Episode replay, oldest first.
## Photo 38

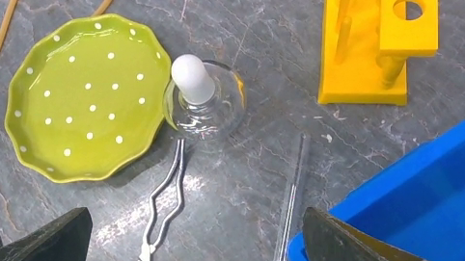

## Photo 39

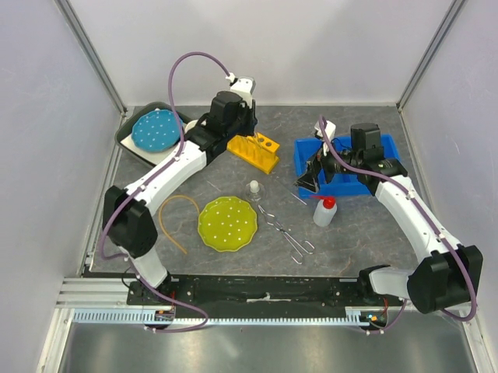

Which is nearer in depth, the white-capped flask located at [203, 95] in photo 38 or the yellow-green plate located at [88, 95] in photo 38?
white-capped flask
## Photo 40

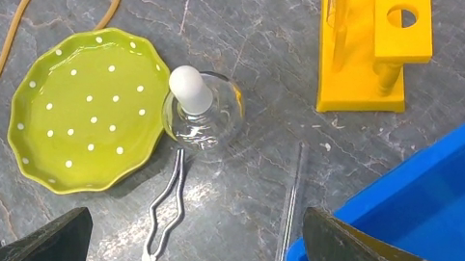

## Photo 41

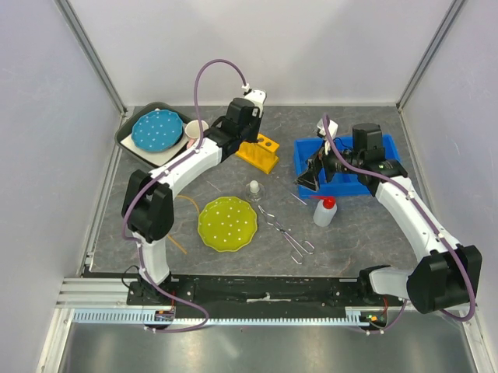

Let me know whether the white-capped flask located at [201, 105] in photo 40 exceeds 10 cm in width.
No.
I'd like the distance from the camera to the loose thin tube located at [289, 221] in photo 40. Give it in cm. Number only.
34.9
